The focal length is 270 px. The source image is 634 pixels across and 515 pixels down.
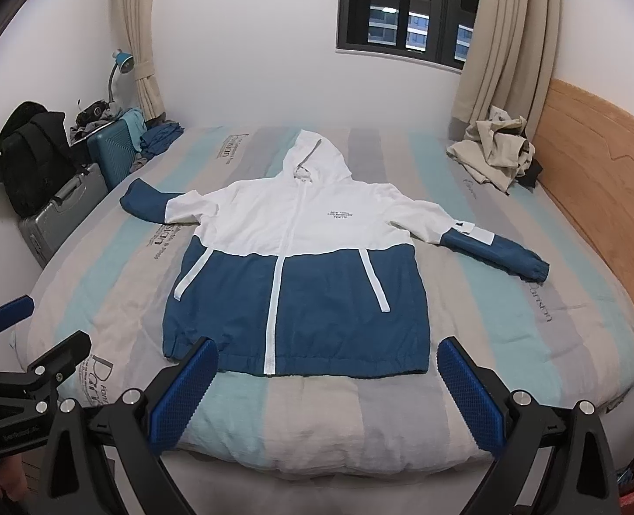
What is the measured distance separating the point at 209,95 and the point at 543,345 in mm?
1648

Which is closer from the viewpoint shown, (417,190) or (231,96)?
(417,190)

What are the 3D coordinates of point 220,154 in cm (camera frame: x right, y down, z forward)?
(-41.6, -43.8, 104.4)

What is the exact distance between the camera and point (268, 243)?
2.062 feet

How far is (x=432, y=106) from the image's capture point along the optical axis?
1097 millimetres

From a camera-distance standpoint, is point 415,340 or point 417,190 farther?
point 417,190

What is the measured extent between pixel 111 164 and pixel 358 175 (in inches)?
43.68

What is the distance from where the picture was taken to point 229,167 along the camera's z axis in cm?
96.8

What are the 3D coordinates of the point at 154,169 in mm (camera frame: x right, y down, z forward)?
(-729, -395, 1000)

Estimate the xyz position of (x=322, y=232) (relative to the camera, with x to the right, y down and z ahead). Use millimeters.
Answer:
(14, -61, 659)

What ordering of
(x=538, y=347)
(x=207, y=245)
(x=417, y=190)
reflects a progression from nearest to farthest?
(x=538, y=347)
(x=207, y=245)
(x=417, y=190)

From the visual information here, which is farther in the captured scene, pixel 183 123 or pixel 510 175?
pixel 183 123

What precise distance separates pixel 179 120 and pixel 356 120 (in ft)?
3.18

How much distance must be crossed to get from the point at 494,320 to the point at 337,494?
66.0 cm

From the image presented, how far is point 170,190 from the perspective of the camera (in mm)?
861

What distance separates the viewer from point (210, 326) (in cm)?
44.0

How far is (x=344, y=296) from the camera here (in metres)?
0.50

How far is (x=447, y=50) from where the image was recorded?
3.042ft

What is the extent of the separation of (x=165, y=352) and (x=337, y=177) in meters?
0.72

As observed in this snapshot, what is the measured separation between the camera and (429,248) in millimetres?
629

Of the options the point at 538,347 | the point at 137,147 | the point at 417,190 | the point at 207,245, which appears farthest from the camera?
the point at 137,147

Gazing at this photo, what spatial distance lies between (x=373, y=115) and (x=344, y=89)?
19.0cm

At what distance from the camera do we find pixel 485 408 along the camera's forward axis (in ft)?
0.21
